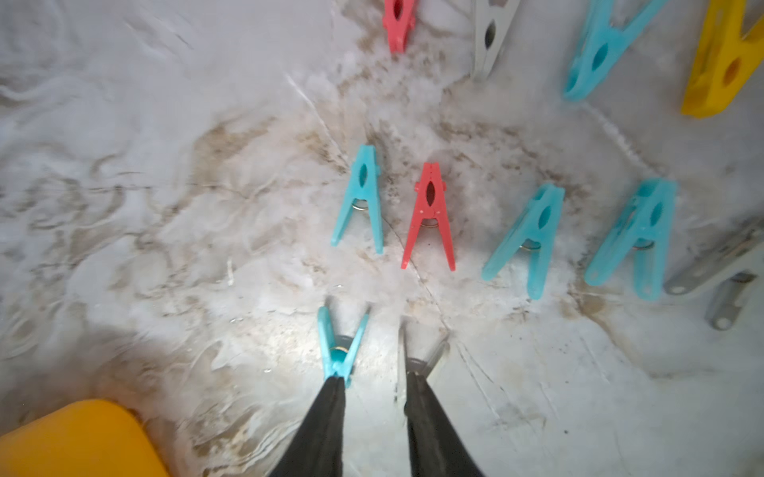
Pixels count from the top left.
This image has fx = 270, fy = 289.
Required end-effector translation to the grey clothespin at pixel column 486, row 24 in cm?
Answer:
Right 5 cm, up 12 cm, forward 9 cm.
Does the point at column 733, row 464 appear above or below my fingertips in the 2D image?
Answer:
Below.
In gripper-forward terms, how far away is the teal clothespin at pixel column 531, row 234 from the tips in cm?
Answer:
6 cm.
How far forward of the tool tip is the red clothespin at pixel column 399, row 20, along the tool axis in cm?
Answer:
10 cm.
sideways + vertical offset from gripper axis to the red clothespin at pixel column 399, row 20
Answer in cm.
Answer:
Right 1 cm, up 12 cm.
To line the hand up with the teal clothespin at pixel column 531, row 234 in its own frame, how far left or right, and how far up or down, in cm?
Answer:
Right 8 cm, up 3 cm.
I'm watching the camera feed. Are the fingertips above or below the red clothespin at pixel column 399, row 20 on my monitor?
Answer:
Below.
